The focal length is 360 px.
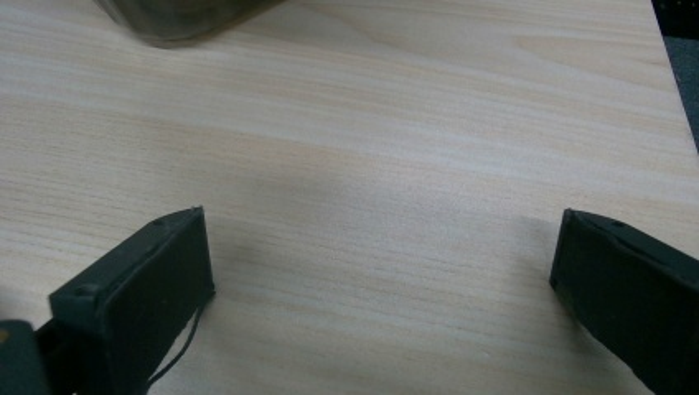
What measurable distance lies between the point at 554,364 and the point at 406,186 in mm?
60

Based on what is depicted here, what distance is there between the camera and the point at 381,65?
134 millimetres

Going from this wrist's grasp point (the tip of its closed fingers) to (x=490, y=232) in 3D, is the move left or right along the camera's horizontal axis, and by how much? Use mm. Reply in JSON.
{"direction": "right", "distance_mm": 32}

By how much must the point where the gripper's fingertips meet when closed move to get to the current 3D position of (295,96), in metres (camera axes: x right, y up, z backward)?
(-0.028, 0.042, -0.015)

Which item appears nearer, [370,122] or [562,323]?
[562,323]

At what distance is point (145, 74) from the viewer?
132 mm

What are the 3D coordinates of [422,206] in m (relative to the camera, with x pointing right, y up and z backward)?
(0.022, -0.003, -0.107)

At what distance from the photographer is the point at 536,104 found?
125 millimetres

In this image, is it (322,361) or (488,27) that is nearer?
(322,361)

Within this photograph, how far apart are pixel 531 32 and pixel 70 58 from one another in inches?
7.11

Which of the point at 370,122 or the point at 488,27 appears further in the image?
the point at 488,27

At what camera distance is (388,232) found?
10.3 cm

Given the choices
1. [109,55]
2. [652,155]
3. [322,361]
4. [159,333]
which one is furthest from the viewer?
[109,55]

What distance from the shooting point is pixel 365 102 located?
125 millimetres

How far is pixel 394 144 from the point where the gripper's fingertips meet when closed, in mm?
25

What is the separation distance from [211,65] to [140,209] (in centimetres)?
6.1

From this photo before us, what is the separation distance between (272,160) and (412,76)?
6.0 cm

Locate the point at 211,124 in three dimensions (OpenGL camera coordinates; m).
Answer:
(-0.047, 0.025, -0.122)

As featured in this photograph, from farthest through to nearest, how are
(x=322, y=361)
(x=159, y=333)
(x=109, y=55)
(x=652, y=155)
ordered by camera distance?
(x=109, y=55) > (x=652, y=155) > (x=322, y=361) > (x=159, y=333)

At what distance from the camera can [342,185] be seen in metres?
0.111

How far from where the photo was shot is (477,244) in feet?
0.333

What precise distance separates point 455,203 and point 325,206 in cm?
3.9

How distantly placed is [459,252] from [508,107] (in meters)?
0.058

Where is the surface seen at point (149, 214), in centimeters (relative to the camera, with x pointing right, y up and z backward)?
(-5.9, -0.5, -10.6)

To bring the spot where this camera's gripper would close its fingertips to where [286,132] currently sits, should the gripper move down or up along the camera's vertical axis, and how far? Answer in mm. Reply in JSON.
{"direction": "up", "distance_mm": 28}

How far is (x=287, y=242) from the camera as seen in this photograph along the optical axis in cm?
10.2

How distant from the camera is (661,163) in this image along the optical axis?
0.114 m
